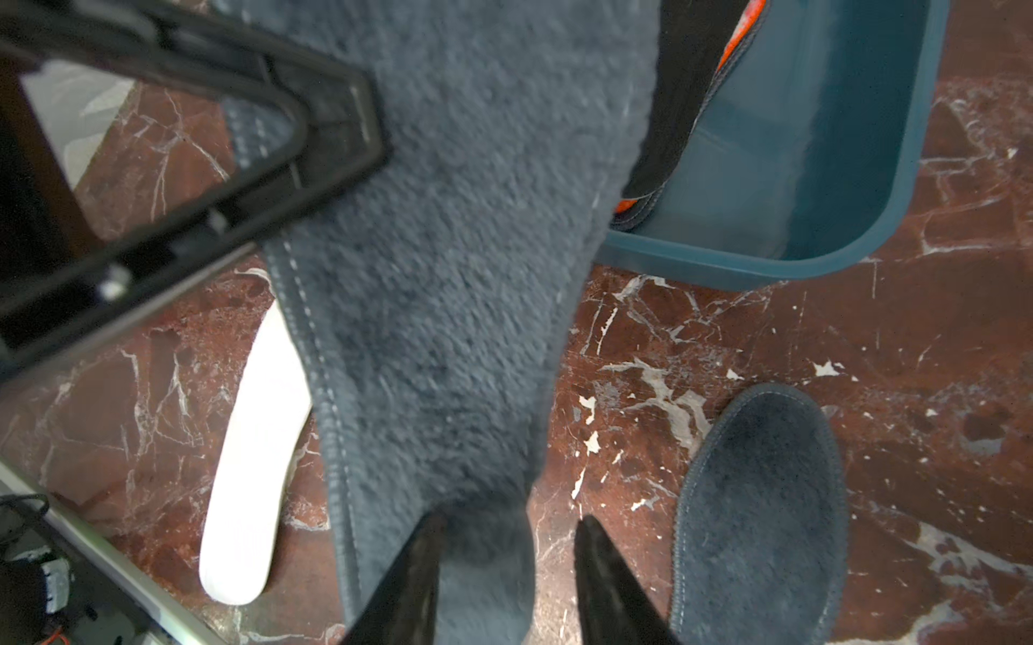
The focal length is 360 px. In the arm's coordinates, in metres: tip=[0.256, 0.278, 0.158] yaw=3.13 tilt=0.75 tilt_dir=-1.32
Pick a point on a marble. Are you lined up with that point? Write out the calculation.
Marble: at (901, 339)
Going straight down, the gripper lands at: (560, 470)
Error right in the image ≈ 0.198 m
Error up in the image ≈ 0.072 m
Image right, in the arm's axes = (cos(yaw), sin(yaw)) = (cos(3.13), sin(3.13)) = (-1.000, 0.012)
Image up, in the arm's axes = (-sin(yaw), cos(yaw)) = (-0.012, -1.000)
Move = error right × image right + error up × image up = 0.198 × (-1.000, 0.012) + 0.072 × (-0.012, -1.000) = (-0.199, -0.070) m
Target = tip + move = (0.256, 0.278) + (-0.199, -0.070) = (0.057, 0.208) m
Distance to move = √((-0.199)² + (-0.070)²) = 0.211 m
Lined up (within 0.02 m)? 0.211 ≥ 0.02, so no
